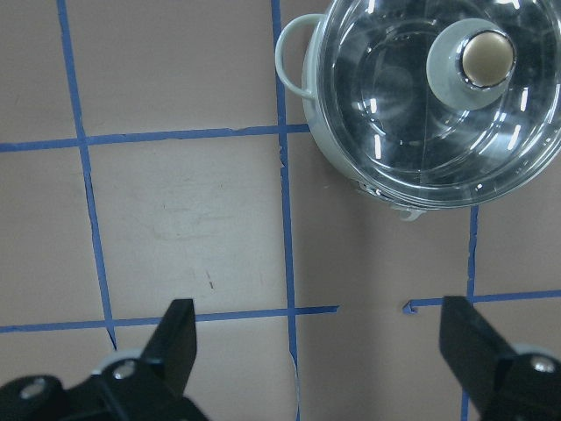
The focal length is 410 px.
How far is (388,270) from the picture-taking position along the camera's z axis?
0.532m

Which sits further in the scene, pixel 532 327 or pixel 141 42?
pixel 532 327

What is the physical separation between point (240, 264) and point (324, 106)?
0.248 metres

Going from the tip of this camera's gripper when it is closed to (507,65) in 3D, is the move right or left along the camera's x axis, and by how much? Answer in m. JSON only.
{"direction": "right", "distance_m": 0.146}

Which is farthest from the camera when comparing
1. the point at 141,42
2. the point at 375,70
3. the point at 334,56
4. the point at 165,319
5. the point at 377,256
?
the point at 377,256

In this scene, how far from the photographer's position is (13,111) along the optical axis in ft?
1.567

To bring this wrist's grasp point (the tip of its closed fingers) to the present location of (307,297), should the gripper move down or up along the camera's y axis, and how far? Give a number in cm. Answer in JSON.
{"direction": "down", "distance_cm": 7.7}

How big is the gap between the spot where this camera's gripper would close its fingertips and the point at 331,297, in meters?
0.388

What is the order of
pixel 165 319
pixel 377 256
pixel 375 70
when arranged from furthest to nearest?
pixel 377 256
pixel 375 70
pixel 165 319

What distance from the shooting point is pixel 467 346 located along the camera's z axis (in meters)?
0.123

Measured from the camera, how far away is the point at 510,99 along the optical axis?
0.399 m

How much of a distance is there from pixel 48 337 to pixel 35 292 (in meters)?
0.063

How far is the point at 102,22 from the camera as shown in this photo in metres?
0.462

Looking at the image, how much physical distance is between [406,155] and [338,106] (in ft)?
0.384

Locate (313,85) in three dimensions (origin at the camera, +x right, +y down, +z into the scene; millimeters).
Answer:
(22, -108, 359)

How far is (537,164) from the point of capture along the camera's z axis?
0.368m

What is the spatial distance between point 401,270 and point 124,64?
1.377ft

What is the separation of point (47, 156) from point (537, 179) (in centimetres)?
60.2

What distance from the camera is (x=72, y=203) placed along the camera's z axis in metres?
0.501

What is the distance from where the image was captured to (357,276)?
532 millimetres

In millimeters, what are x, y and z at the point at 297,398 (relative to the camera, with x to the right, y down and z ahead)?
(14, 261, 563)

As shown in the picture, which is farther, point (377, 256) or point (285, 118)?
point (377, 256)

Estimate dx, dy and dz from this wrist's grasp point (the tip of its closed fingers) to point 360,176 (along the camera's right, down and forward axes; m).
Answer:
(0.054, -0.068, 0.210)

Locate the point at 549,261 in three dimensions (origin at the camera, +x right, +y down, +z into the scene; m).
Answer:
(0.343, 0.069, 0.537)

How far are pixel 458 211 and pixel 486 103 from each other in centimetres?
22.8

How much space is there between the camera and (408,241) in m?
0.525

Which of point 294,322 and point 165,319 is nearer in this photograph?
point 165,319
